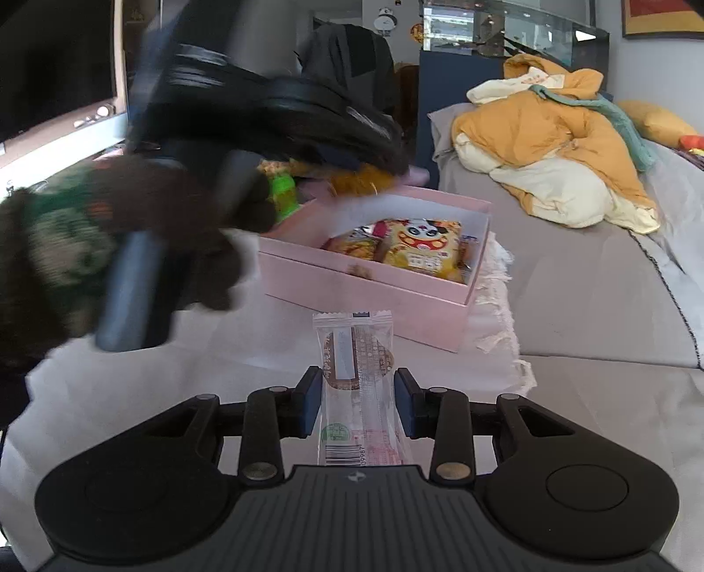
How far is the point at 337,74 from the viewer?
45.51 inches

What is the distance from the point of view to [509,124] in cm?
79.3

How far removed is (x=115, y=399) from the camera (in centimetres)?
21.4

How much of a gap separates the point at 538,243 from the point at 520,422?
0.618 m

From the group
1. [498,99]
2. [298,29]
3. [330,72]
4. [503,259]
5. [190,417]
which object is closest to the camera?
[190,417]

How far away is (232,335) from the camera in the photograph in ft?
0.927

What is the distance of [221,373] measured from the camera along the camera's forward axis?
0.811 feet

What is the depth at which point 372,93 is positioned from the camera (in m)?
1.247

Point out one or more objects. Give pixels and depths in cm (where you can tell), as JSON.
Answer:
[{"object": "long transparent-wrapped biscuit", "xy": [354, 374]}, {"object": "white tablecloth", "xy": [246, 347], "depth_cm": 27.1}, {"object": "yellow panda-printed packet", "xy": [422, 246], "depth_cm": 30.5}]

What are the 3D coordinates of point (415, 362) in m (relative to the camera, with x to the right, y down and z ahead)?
(0.048, 0.053, 0.258)

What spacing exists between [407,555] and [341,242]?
32.5cm

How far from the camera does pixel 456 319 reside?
9.62 inches

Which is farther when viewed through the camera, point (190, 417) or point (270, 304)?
point (270, 304)

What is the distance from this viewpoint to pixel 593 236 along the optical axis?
0.590m

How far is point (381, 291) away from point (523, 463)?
211 mm

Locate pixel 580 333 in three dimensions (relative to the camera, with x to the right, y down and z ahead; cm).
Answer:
(33.3, 5.5, 40.3)

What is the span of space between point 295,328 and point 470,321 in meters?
0.161

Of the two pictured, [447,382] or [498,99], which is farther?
[498,99]
